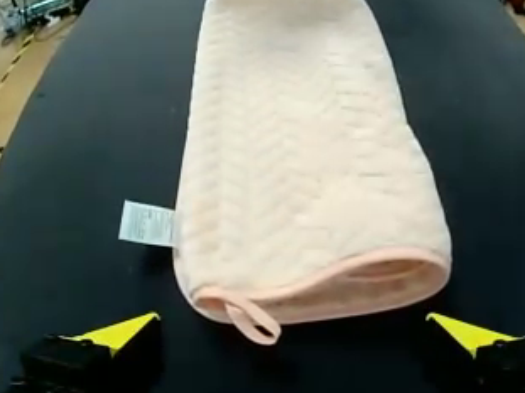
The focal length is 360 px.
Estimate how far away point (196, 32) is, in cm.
39.5
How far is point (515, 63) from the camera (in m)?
0.361
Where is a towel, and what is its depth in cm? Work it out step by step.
Location: (306, 164)
Opposite edges: (180, 185), (405, 121)
Size in the image = sqrt((405 - 180)^2 + (185 - 121)^2) = 234 px
Physical size ≈ 16.7 cm
Depth = focal length * physical size / size in the image = 360 * 16.7 / 234 = 25.7 cm
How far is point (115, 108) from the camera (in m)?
0.334
